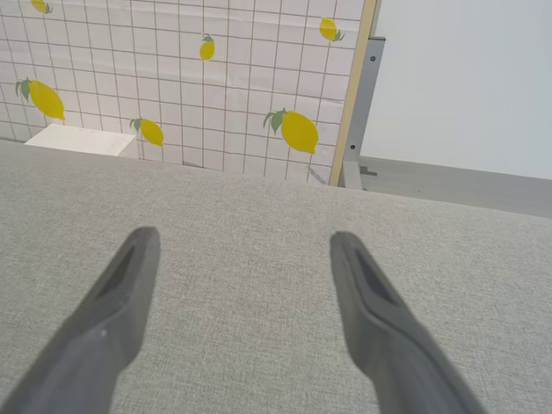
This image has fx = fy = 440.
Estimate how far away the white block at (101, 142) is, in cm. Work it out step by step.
Real span ≈ 23.3 cm
Endpoints: (38, 134), (137, 147)
Span in pixels = √((137 - 38)² + (147 - 134)²) = 100 px
Depth = focal length × real span / span in pixels = 440 × 23.3 / 100 = 102.5 cm
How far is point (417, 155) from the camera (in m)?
1.085
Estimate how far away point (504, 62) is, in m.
0.934
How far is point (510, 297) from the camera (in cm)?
31.5
